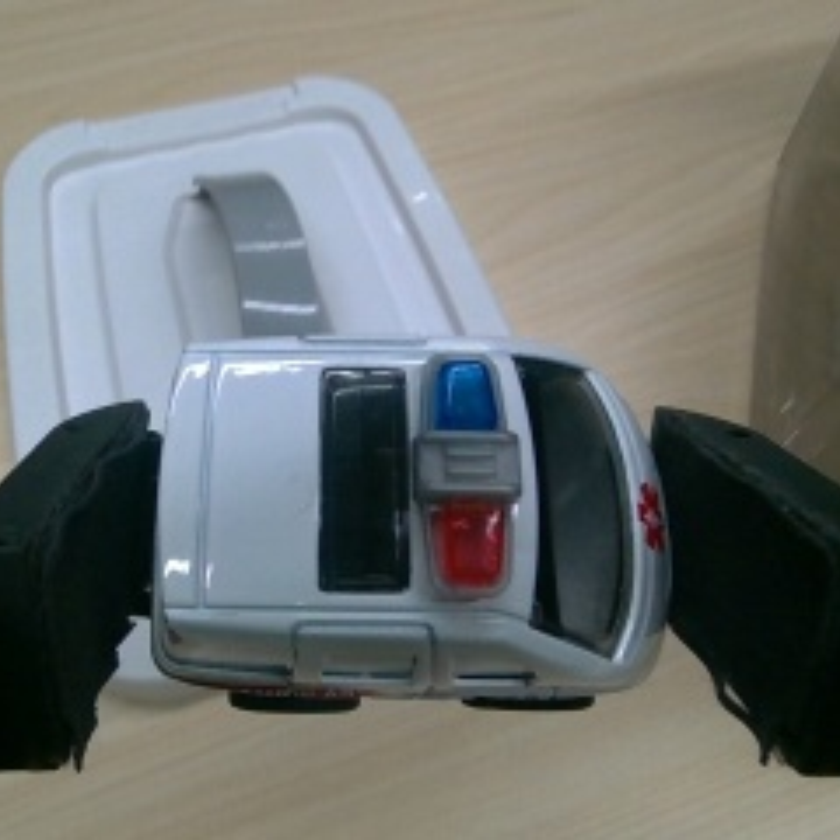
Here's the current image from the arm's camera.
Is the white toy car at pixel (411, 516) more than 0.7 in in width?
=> yes
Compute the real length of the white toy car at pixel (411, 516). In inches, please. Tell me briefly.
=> Lengthwise, the white toy car at pixel (411, 516) comes in at around 2.1 in.
